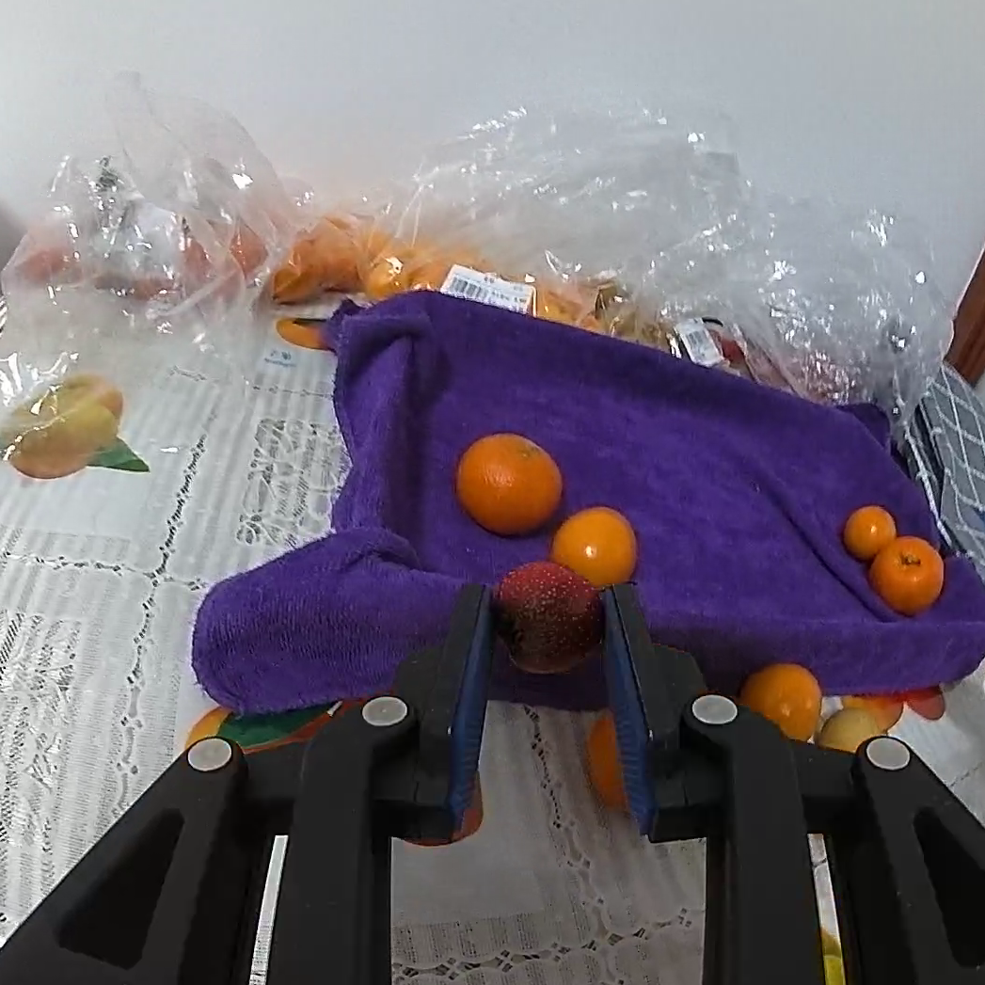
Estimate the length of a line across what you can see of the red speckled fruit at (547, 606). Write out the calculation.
Actual size ≈ 2.4 cm
Edges: (543, 562), (555, 672)
Size in the image = √((555 - 543)² + (672 - 562)²) = 111 px
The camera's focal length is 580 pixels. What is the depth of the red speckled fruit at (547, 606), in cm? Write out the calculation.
Depth = focal length · actual size / size in the image = 580 · 2.4 / 111 = 12.5 cm
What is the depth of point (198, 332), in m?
0.249
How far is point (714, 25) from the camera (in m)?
0.368
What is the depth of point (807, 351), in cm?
43.1
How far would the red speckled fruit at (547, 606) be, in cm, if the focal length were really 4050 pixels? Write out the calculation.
Depth = focal length · actual size / size in the image = 4050 · 2.4 / 111 = 87.6 cm
